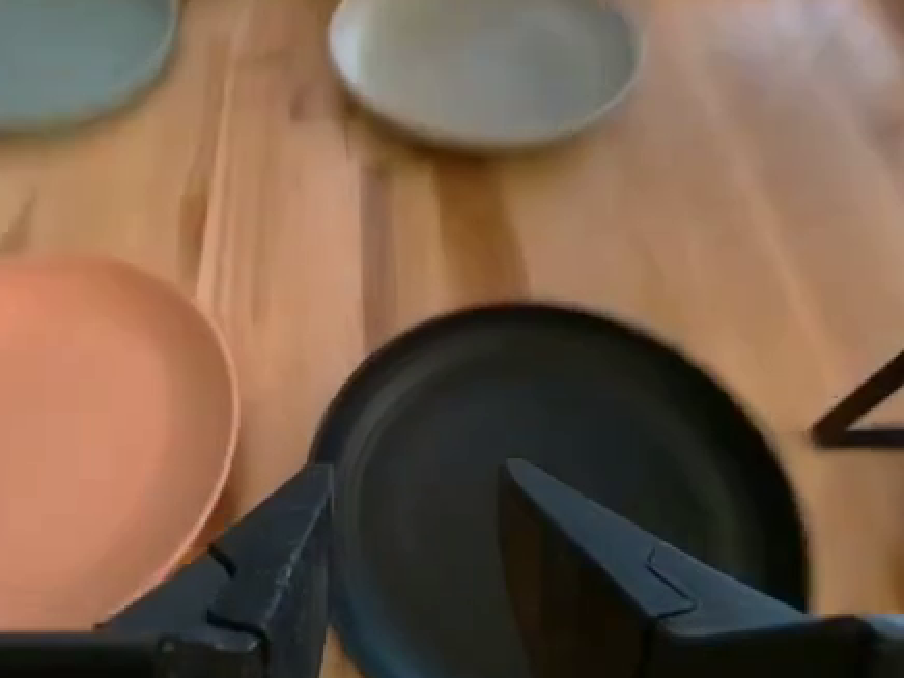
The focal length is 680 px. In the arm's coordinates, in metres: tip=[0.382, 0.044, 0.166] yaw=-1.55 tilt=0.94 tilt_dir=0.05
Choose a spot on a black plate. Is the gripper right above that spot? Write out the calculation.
Black plate: at (540, 384)
Spot straight below the gripper: (398, 668)
Offset right in the image ≈ 0.070 m
Offset up in the image ≈ 0.123 m
Image right, in the arm's axes = (cos(yaw), sin(yaw)) = (cos(-1.55), sin(-1.55)) = (0.021, -1.000)
Image up, in the arm's axes = (-sin(yaw), cos(yaw)) = (1.000, 0.021)
Move = offset right × image right + offset up × image up = 0.070 × (0.021, -1.000) + 0.123 × (1.000, 0.021) = (0.124, -0.067) m
Goal = tip + move = (0.382, 0.044) + (0.124, -0.067) = (0.506, -0.023) m
Length of the move = √(0.124² + (-0.067)²) = 0.141 m
Lined up (within 0.02 m)? 0.141 ≥ 0.02, so no
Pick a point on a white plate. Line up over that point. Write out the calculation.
White plate: at (490, 73)
Spot straight below the gripper: (398, 668)
Offset right in the image ≈ 0.073 m
Offset up in the image ≈ 0.365 m
Image right, in the arm's axes = (cos(yaw), sin(yaw)) = (cos(-1.55), sin(-1.55)) = (0.021, -1.000)
Image up, in the arm's axes = (-sin(yaw), cos(yaw)) = (1.000, 0.021)
Move = offset right × image right + offset up × image up = 0.073 × (0.021, -1.000) + 0.365 × (1.000, 0.021) = (0.367, -0.065) m
Goal = tip + move = (0.382, 0.044) + (0.367, -0.065) = (0.749, -0.021) m
Length of the move = √(0.367² + (-0.065)²) = 0.373 m
Lined up before the move (within 0.02 m)? 0.373 ≥ 0.02, so no
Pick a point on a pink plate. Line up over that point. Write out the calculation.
Pink plate: at (1, 467)
Spot straight below the gripper: (398, 668)
Offset right in the image ≈ -0.179 m
Offset up in the image ≈ 0.088 m
Image right, in the arm's axes = (cos(yaw), sin(yaw)) = (cos(-1.55), sin(-1.55)) = (0.021, -1.000)
Image up, in the arm's axes = (-sin(yaw), cos(yaw)) = (1.000, 0.021)
Move = offset right × image right + offset up × image up = -0.179 × (0.021, -1.000) + 0.088 × (1.000, 0.021) = (0.084, 0.181) m
Goal = tip + move = (0.382, 0.044) + (0.084, 0.181) = (0.466, 0.225) m
Length of the move = √(0.084² + 0.181²) = 0.200 m
Lined up before the move (within 0.02 m)? 0.200 ≥ 0.02, so no
